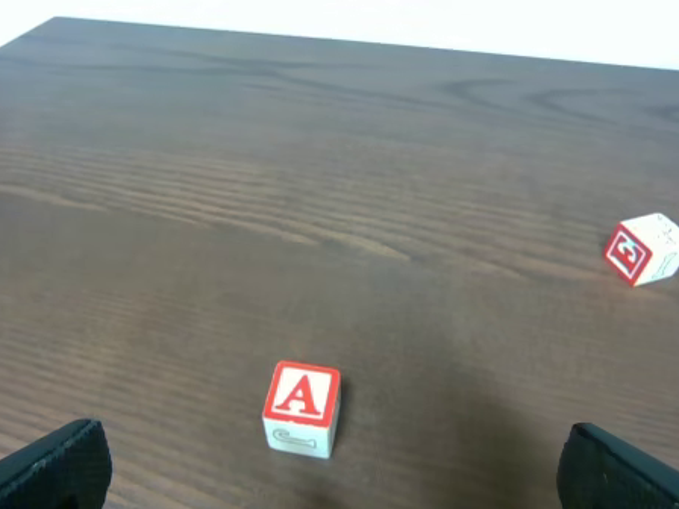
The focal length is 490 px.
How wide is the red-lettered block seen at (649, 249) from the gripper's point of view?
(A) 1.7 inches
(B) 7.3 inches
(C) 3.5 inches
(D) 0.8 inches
(A)

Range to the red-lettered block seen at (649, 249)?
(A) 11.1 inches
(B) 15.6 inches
(A)

